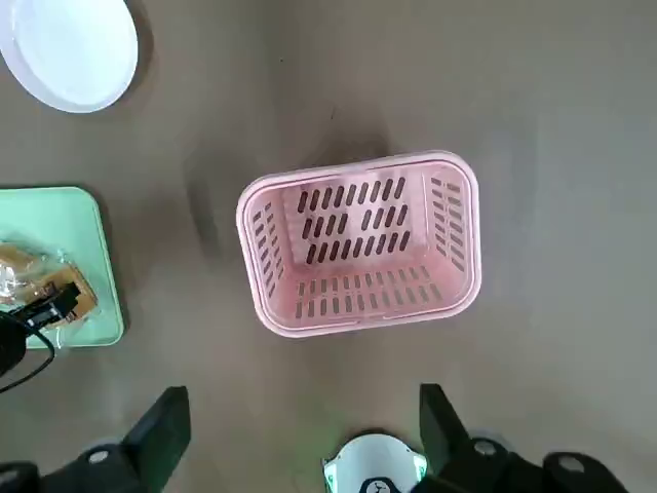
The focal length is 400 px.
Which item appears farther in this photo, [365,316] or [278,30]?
[278,30]

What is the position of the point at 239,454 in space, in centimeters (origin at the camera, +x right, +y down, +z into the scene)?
(-16.8, 38.5, 73.7)

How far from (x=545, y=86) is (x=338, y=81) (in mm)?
288

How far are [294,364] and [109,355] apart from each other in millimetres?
319

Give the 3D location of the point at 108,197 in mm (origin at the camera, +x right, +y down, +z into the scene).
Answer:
(-337, -77, 601)

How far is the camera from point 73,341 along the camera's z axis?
66.8cm

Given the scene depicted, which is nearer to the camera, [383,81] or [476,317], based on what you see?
[383,81]

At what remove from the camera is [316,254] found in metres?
0.620

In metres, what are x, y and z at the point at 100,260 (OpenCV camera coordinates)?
(-0.364, 0.019, 0.625)

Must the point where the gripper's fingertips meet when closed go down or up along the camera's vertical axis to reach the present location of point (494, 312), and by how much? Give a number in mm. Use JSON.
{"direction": "down", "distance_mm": 51}

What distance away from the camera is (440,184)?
528 millimetres

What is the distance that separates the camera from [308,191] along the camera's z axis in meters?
0.592

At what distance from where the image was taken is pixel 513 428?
711mm

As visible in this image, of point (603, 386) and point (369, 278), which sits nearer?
point (369, 278)

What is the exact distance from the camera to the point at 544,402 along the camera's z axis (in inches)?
27.33

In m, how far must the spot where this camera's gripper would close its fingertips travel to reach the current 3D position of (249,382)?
0.580

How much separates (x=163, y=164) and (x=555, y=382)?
2.416 feet

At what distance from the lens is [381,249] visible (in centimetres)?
61.7

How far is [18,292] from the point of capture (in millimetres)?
572

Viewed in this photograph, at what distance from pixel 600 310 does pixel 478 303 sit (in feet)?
0.655

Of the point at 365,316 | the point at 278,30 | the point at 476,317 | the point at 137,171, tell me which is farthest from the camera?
the point at 476,317

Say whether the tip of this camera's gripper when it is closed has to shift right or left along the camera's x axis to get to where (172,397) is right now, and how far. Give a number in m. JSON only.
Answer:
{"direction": "left", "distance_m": 0.042}

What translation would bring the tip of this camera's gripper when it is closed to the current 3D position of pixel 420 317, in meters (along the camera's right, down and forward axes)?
(0.117, 0.029, 0.322)

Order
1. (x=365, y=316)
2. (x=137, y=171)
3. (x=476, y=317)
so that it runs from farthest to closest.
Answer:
(x=476, y=317), (x=137, y=171), (x=365, y=316)

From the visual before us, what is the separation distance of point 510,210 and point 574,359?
11.60 inches

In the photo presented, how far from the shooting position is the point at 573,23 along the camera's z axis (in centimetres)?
52.4

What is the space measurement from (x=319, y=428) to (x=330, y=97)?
562mm
